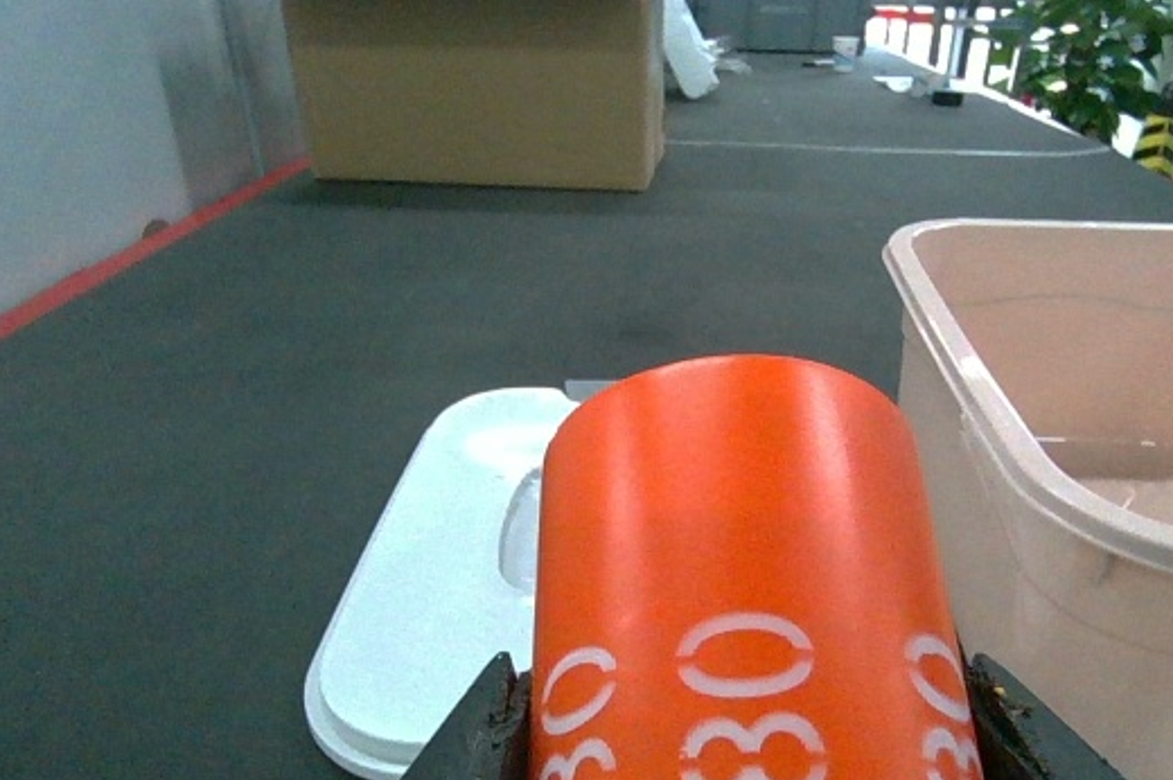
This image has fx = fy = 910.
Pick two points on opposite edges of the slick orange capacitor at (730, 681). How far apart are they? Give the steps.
Physical size ≈ 4.0 cm
Edge pixels: (533, 681), (964, 681)
Apparent size = 964 - 533 = 431 px
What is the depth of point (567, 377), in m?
0.700
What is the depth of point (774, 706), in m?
0.075
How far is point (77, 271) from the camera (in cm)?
91.5
